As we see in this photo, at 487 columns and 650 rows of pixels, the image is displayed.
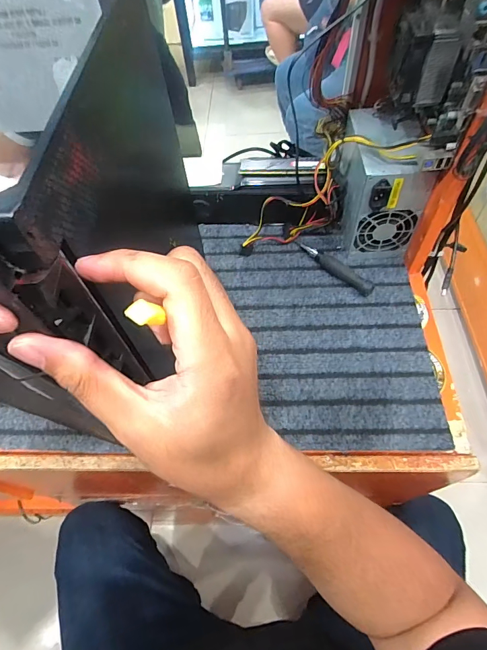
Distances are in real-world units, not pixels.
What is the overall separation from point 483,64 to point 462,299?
3.861 feet

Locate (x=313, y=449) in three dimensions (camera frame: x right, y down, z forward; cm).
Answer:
(8.0, 14.3, 43.2)

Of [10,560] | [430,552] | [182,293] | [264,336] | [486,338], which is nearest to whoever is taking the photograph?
[182,293]

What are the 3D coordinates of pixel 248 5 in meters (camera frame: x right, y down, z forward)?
(0.030, -1.888, 2.238)

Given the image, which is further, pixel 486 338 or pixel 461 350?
pixel 461 350

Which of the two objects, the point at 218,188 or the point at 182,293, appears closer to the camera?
the point at 182,293

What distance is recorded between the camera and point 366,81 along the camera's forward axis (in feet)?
1.655

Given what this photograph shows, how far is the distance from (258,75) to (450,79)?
227.3 centimetres

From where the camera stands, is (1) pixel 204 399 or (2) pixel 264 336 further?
(2) pixel 264 336

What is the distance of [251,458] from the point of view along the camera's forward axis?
0.196m

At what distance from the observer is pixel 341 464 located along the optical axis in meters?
0.424

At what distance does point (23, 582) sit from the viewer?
40.04 inches

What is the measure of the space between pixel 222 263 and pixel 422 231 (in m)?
0.285

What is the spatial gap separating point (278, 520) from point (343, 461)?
234mm

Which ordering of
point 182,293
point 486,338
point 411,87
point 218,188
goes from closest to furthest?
point 182,293, point 411,87, point 218,188, point 486,338

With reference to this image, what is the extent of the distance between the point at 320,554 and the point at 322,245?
44.7 centimetres

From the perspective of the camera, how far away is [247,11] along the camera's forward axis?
89.11 inches

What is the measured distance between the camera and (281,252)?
0.591 metres

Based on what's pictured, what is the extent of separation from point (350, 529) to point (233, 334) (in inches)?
6.69

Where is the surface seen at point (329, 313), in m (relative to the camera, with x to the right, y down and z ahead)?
(0.119, -0.015, 0.527)

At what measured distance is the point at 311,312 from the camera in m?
0.530

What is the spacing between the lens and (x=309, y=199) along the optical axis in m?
0.546

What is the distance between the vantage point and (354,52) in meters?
0.481
